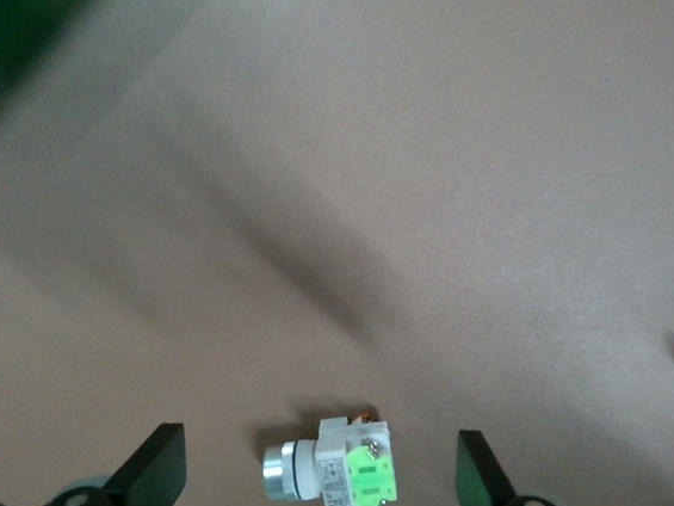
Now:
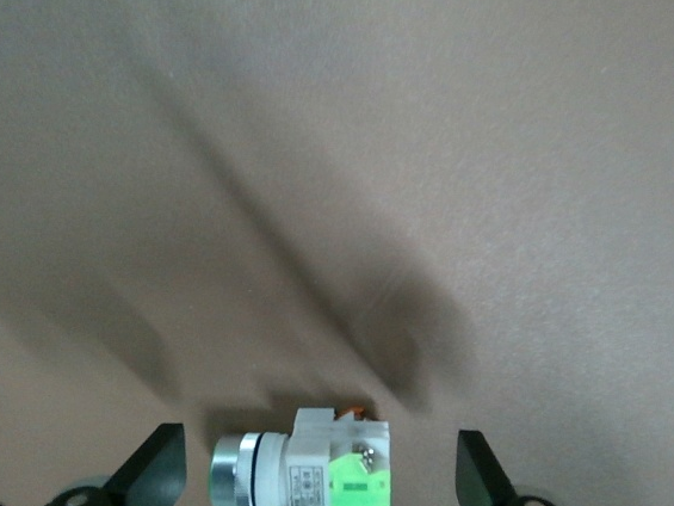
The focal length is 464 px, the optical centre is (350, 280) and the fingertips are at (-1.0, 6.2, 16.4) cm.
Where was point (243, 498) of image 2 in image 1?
[290, 489]
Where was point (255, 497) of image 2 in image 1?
[298, 487]
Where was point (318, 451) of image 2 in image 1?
[337, 447]
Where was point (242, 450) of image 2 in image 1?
[284, 455]
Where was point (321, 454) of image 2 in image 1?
[339, 449]
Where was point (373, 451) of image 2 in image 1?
[377, 443]
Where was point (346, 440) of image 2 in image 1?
[357, 438]
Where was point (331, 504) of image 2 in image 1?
[351, 484]
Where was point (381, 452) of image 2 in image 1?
[383, 443]
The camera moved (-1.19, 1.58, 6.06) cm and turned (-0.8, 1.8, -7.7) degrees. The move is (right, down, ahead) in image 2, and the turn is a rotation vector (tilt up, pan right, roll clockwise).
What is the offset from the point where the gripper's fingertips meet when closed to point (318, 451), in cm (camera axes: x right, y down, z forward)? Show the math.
In image 1: (337, 447)
Lens distortion: small
Corrected for the turn = (337, 447) rotated by (0.8, -1.8, 7.7) degrees = (301, 436)
Parallax in x = 301 - 318 = -17 px
Pixels from centre = 301 - 350 = -49 px
Depth = (focal length × move right - pixels from centre × move ahead) / parallax = (464 × (-1.19) - (-49) × 6.06) / (-17) = (-552.16 - (-296.94)) / (-17) = -255.22 / (-17) = 15.0 cm
Right of the camera = (x - centre x) × depth / focal length = (318 - 350) × 15.0 / 464 = -1.0 cm
Down from the camera = (y - centre y) × depth / focal length = (451 - 280) × 15.0 / 464 = 5.5 cm
Offset = (right, down, depth) - fingertips = (-1.0, 5.5, 15.0) - (-1.0, 6.2, 16.4) = (0.0, -0.7, -1.4) cm
Is that point where the fingertips would close? yes
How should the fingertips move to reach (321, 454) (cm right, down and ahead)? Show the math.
In image 1: (339, 449)
Lens distortion: small
Corrected for the turn = (339, 449) rotated by (0.8, -1.8, 7.7) degrees = (302, 438)
Parallax in x = 302 - 321 = -19 px
Pixels from centre = 302 - 350 = -48 px
Depth = (focal length × move right - pixels from centre × move ahead) / parallax = (464 × (-1.19) - (-48) × 6.06) / (-19) = (-552.16 - (-290.88)) / (-19) = -261.28 / (-19) = 13.8 cm
Right of the camera = (x - centre x) × depth / focal length = (321 - 350) × 13.8 / 464 = -0.9 cm
Down from the camera = (y - centre y) × depth / focal length = (454 - 280) × 13.8 / 464 = 5.2 cm
Offset = (right, down, depth) - fingertips = (-0.9, 5.2, 13.8) - (-1.0, 6.2, 16.4) = (0.1, -1.0, -2.6) cm
Is that point where the fingertips would close? maybe
